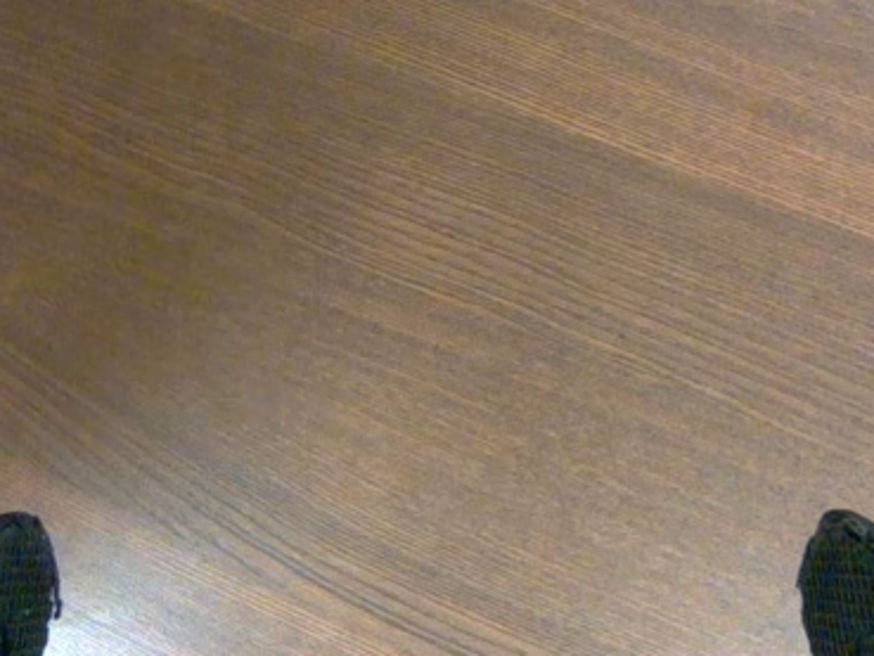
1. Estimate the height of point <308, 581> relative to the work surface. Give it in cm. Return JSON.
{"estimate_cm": 0.0}
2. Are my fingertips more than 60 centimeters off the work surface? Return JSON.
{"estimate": false}
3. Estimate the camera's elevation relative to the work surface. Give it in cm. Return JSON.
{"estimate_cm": 39.9}
